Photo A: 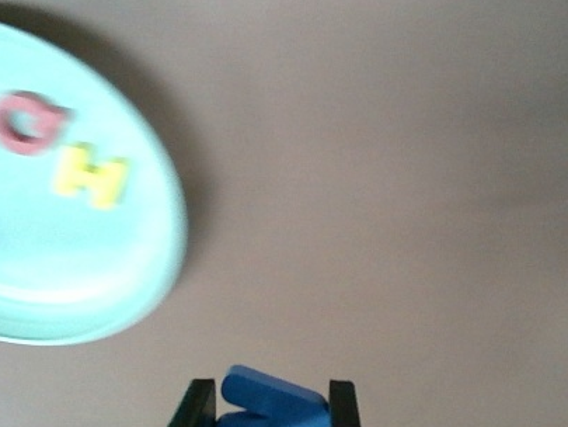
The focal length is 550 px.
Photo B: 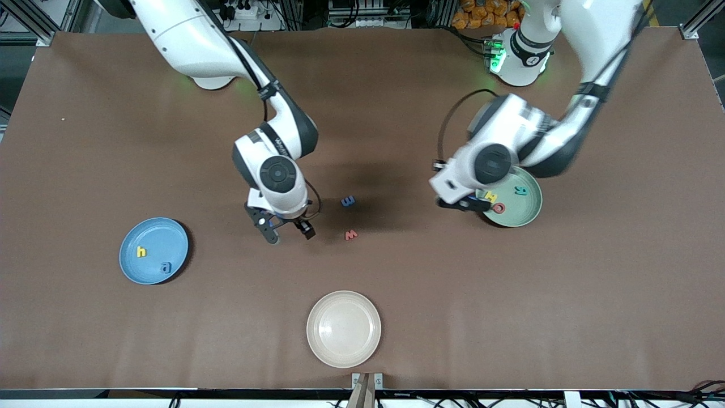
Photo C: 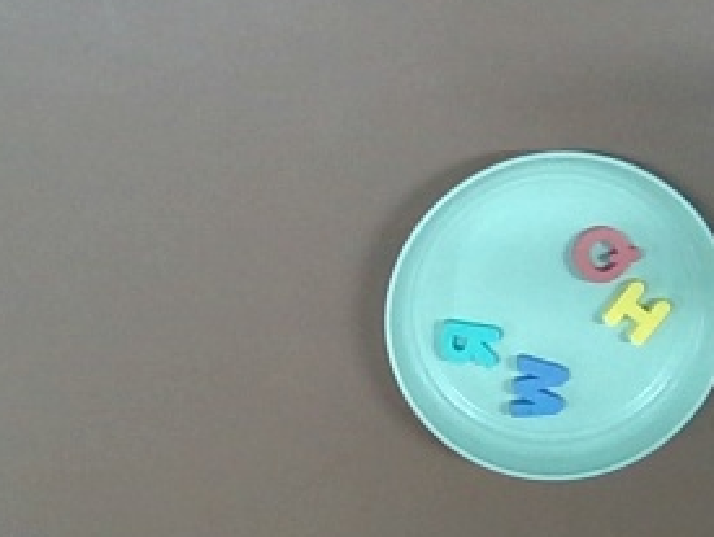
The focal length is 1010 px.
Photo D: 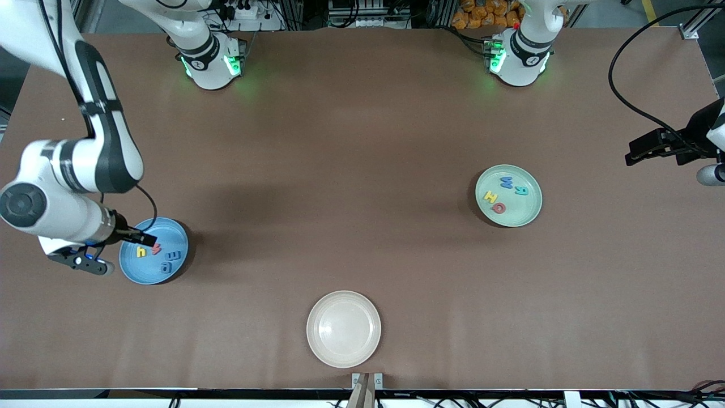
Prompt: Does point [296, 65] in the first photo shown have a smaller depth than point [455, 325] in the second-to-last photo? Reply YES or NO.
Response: YES

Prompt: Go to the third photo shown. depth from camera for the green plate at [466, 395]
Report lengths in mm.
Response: 612

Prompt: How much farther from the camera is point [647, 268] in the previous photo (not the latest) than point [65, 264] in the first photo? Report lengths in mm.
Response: 252

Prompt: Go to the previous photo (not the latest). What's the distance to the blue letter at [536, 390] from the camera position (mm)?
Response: 607

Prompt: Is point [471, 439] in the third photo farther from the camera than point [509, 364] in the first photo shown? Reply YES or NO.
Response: YES

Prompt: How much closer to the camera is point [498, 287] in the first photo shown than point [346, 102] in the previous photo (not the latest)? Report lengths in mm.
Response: 235

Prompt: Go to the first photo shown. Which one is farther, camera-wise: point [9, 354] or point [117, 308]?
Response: point [9, 354]

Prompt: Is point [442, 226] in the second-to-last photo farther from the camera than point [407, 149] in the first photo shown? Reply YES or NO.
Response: YES

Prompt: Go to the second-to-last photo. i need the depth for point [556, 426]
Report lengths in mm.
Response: 613

